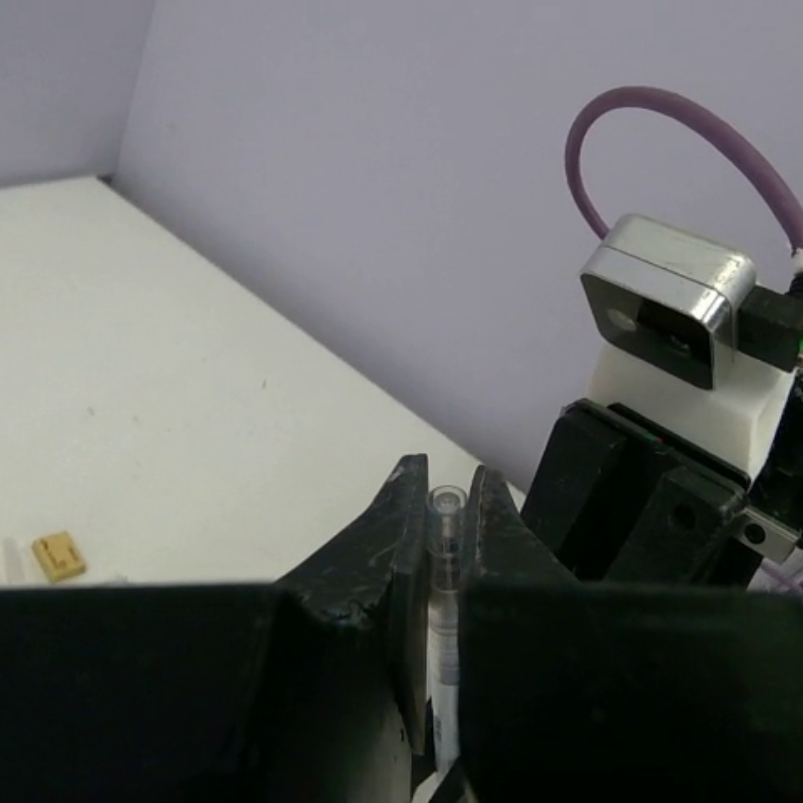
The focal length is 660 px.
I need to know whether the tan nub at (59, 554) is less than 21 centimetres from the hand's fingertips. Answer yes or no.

No.

